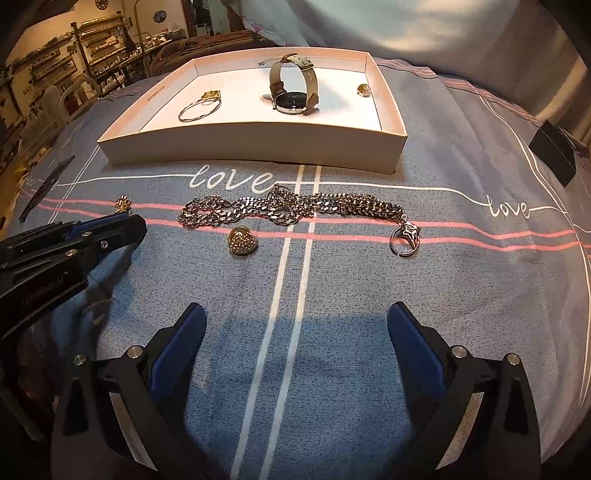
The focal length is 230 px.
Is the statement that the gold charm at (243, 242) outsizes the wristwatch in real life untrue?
Yes.
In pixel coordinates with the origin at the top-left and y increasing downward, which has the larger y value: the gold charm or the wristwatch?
The gold charm.
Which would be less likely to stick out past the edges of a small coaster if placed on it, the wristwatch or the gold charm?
The gold charm.
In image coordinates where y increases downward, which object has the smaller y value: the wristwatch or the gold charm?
The wristwatch.
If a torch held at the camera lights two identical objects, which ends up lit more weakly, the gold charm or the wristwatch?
The wristwatch.
